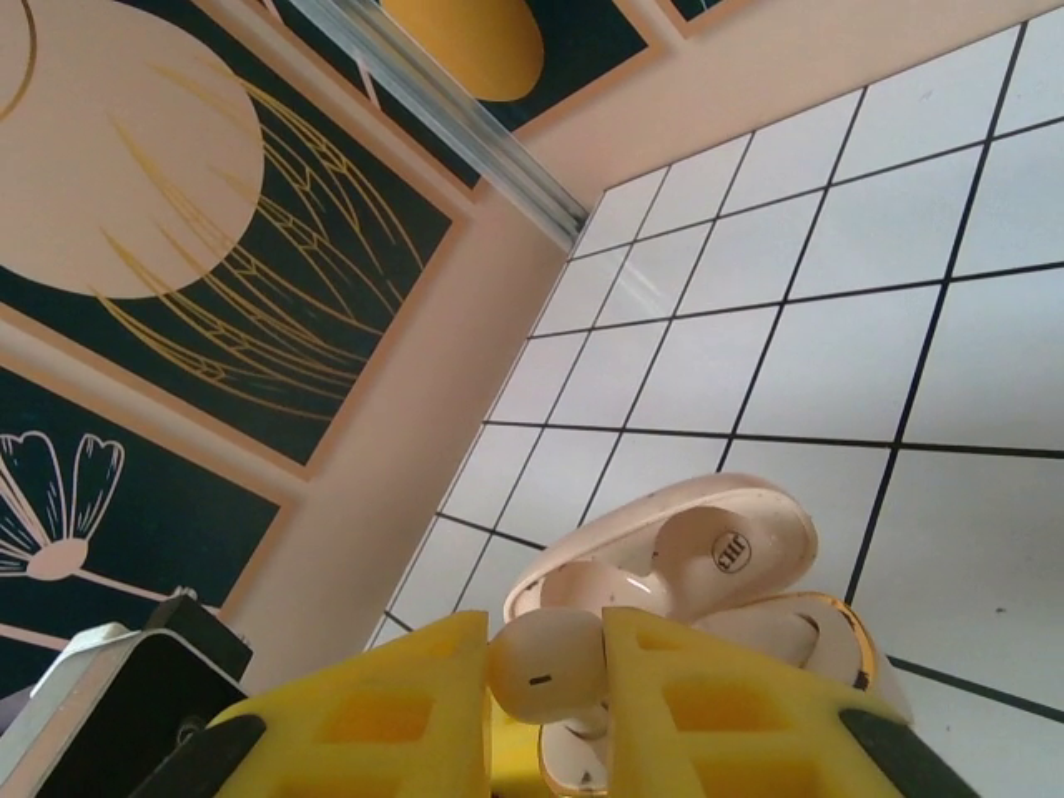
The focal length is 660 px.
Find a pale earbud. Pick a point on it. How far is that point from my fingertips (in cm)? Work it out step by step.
Where the fingertips would meet: pixel (546, 648), depth ≈ 9.3 cm
Pale earbud: pixel (537, 664), depth ≈ 8.5 cm
Forward = object depth − fingertip depth = 8.5 − 9.3 = -0.8 cm
Right of the fingertips ≈ -0.1 cm
Down from the fingertips ≈ -0.1 cm
Total distance = √(forward² + right² + down²) = √((-0.8)² + (-0.1)² + (-0.1)²) = 0.8 cm
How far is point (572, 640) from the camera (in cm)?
8.6
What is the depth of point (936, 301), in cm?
34.4
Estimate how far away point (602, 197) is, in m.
0.731
